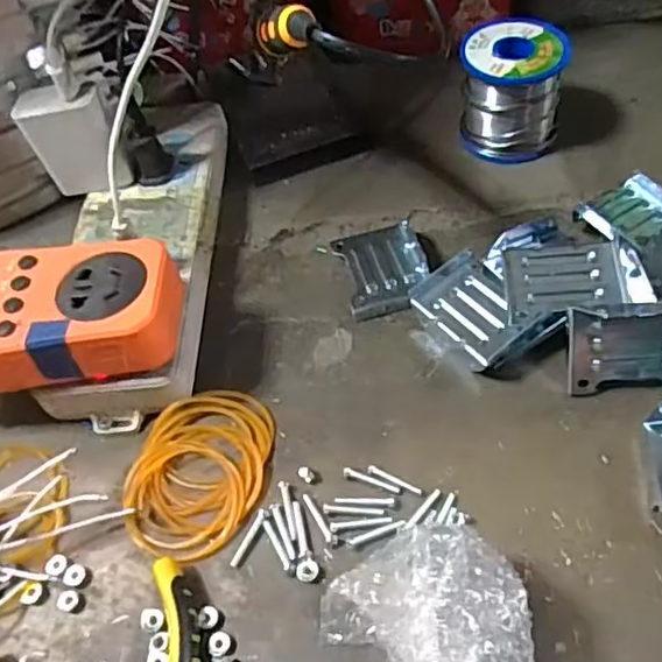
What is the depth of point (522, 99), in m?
0.421
